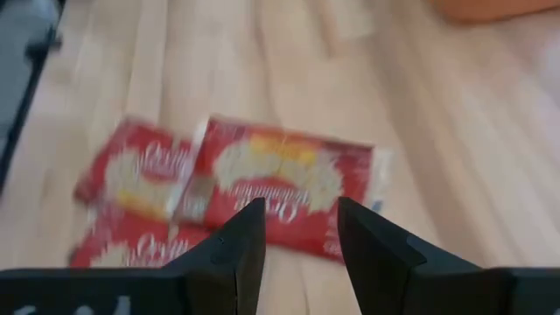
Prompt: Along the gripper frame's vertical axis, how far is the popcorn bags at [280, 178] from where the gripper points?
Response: down 1.9 in

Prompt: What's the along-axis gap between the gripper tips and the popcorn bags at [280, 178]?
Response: 5.2 in

